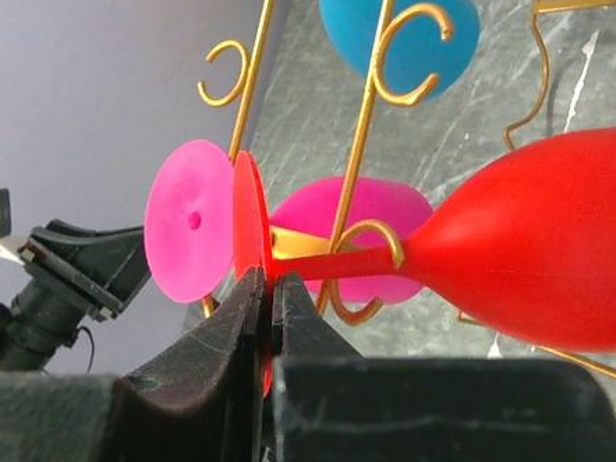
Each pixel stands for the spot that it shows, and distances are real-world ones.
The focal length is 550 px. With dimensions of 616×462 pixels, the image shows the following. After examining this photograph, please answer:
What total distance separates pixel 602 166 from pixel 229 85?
75.9 centimetres

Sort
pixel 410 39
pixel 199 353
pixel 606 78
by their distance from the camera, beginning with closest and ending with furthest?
pixel 199 353, pixel 410 39, pixel 606 78

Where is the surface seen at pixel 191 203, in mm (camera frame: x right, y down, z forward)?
(-56, -13, 261)

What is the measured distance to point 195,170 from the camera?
10.11 inches

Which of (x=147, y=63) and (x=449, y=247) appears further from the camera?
(x=147, y=63)

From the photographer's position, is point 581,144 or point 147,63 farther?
point 147,63

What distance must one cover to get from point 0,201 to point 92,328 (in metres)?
0.436

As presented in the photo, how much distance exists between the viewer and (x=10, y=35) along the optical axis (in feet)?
2.202

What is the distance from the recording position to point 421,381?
3.4 cm

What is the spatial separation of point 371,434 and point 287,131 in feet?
2.587

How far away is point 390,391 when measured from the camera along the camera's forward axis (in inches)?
1.31

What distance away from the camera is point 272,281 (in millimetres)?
142

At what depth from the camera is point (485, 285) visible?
0.173 meters

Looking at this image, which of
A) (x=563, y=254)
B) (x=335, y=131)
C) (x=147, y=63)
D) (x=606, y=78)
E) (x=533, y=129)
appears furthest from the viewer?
(x=147, y=63)

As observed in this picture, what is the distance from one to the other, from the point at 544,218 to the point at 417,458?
0.151 meters

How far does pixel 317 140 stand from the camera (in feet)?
2.450

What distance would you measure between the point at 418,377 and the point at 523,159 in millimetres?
163

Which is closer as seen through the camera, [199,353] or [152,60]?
[199,353]

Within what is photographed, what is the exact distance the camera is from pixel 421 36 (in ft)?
1.070

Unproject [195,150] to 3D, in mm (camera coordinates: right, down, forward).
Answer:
(-53, -38, 257)

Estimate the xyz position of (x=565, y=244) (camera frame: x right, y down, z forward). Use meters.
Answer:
(0.076, 0.004, 0.164)

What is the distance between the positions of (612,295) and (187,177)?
18.3 cm

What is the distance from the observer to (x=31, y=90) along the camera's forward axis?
703 millimetres
